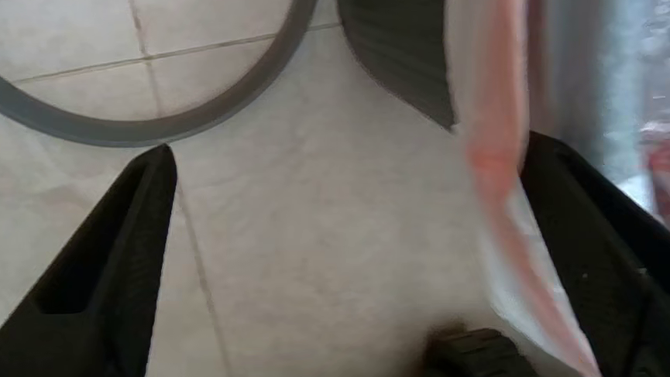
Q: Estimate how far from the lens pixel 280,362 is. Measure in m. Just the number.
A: 0.435
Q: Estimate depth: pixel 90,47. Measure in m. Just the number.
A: 0.301
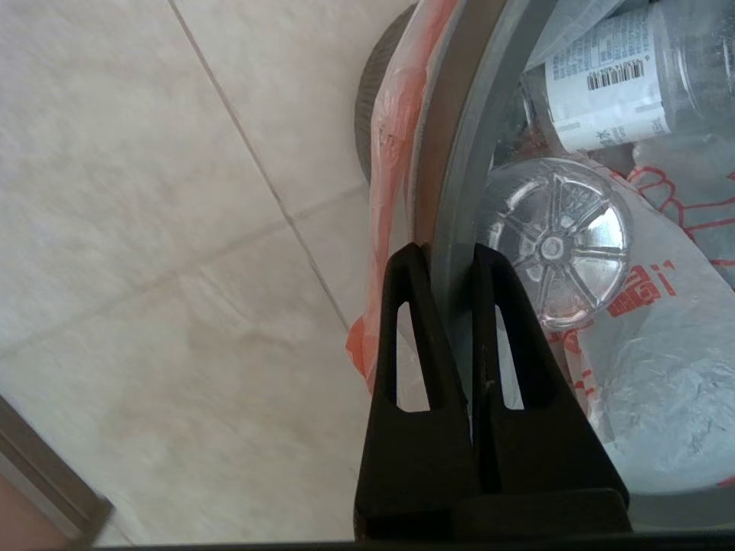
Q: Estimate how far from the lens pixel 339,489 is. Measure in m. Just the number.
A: 0.515
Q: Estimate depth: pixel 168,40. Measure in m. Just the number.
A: 0.372
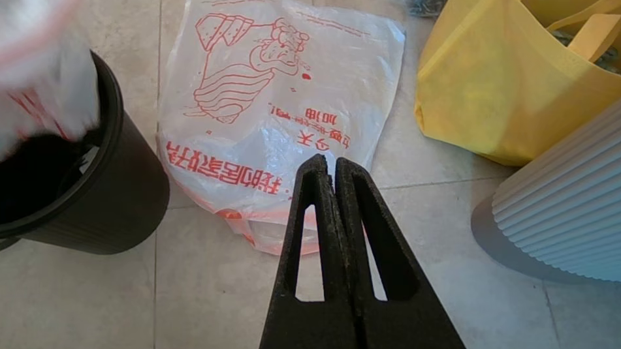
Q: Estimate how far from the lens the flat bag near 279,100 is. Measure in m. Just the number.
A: 0.597
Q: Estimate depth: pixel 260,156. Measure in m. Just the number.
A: 0.568
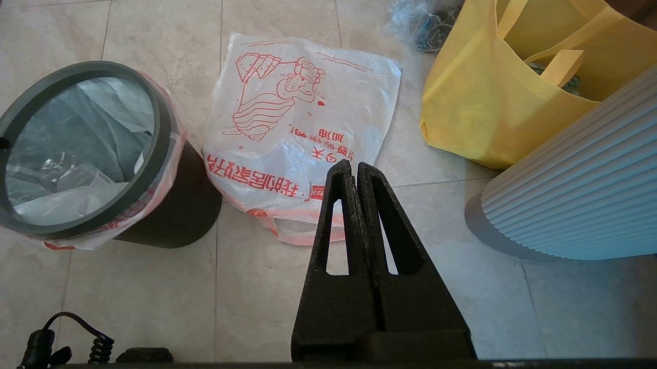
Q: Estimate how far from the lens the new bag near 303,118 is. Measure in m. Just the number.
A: 0.600
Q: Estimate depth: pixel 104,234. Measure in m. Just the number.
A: 0.414
